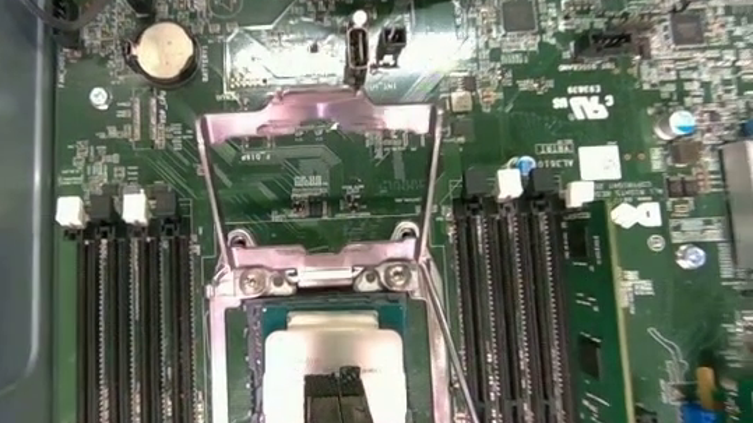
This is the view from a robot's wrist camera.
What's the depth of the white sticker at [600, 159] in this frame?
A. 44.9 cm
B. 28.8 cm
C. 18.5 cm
C
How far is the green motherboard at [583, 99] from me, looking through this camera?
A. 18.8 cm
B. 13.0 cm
A
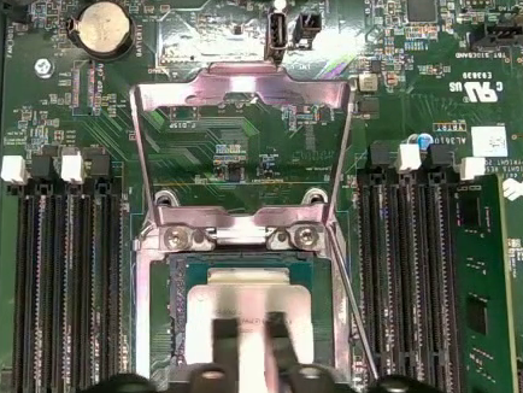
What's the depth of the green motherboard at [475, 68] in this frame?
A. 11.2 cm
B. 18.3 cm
B
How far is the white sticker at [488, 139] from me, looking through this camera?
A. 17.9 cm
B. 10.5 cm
A
